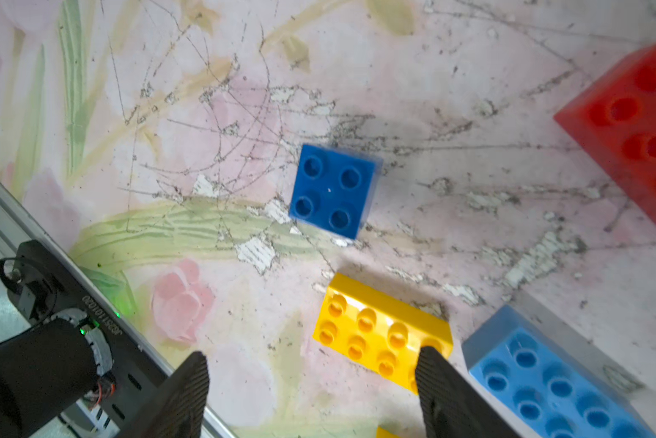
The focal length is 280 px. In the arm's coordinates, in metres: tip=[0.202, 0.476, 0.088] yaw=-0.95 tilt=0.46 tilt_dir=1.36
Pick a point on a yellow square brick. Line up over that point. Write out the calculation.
Yellow square brick: at (368, 324)
Where the gripper would land: (344, 296)
Offset right in the picture ≈ 0.012 m
Offset up in the picture ≈ -0.012 m
Picture right, in the arm's axes = (cos(yaw), sin(yaw)) = (cos(-0.95), sin(-0.95)) = (0.582, -0.813)
Picture up, in the arm's axes = (-sin(yaw), cos(yaw)) = (0.813, 0.582)
Move = offset right × picture right + offset up × picture up = 0.012 × (0.582, -0.813) + (-0.012) × (0.813, 0.582) = (-0.003, -0.017) m
Goal = tip + move = (0.202, 0.476) + (-0.003, -0.017) = (0.199, 0.459) m
Length of the move = √((-0.003)² + (-0.017)²) = 0.017 m
Lined up before moving (within 0.02 m)? 0.017 < 0.02, so yes
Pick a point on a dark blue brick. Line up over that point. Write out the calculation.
Dark blue brick: at (336, 178)
Where the gripper would land: (344, 296)
Offset right in the picture ≈ 0.000 m
Offset up in the picture ≈ 0.057 m
Picture right, in the arm's axes = (cos(yaw), sin(yaw)) = (cos(-0.95), sin(-0.95)) = (0.582, -0.813)
Picture up, in the arm's axes = (-sin(yaw), cos(yaw)) = (0.813, 0.582)
Move = offset right × picture right + offset up × picture up = 0.000 × (0.582, -0.813) + 0.057 × (0.813, 0.582) = (0.046, 0.033) m
Goal = tip + move = (0.202, 0.476) + (0.046, 0.033) = (0.248, 0.509) m
Length of the move = √(0.046² + 0.033²) = 0.057 m
Lined up before moving (within 0.02 m)? 0.057 ≥ 0.02, so no
